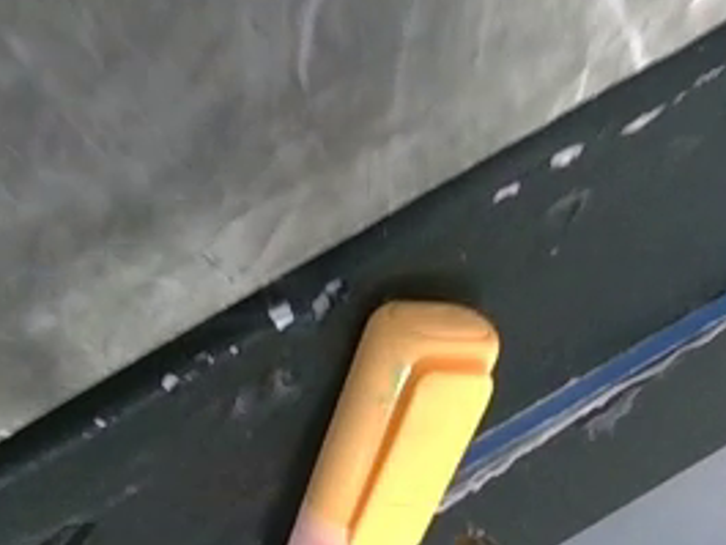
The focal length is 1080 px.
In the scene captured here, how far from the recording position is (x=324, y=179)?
157mm

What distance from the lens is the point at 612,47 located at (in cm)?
16.6

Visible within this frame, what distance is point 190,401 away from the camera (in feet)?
0.57

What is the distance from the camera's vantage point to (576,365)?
0.21m

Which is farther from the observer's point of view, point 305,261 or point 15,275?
point 305,261

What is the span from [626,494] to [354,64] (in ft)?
0.49

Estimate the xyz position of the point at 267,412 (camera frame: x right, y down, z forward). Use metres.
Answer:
(-0.016, 0.024, 0.182)

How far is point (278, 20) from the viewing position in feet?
0.45

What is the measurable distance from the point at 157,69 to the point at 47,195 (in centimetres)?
2.1

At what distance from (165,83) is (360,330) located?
2.33 inches

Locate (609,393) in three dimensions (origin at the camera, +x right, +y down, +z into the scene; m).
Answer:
(0.050, 0.025, 0.219)

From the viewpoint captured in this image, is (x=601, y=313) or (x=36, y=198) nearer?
(x=36, y=198)

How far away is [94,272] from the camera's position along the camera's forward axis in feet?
0.49

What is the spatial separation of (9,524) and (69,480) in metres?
0.01

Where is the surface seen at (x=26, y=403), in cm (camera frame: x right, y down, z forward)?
(-5.1, 2.0, 15.9)

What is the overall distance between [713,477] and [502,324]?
4.35 inches

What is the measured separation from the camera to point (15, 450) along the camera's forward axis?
0.16 metres

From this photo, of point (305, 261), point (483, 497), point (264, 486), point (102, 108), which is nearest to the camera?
point (102, 108)

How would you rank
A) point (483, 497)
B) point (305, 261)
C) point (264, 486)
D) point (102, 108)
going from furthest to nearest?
point (483, 497) → point (264, 486) → point (305, 261) → point (102, 108)

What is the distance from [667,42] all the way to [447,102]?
0.04 metres

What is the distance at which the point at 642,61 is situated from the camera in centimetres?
17.1

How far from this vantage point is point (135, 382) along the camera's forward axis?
6.58 inches
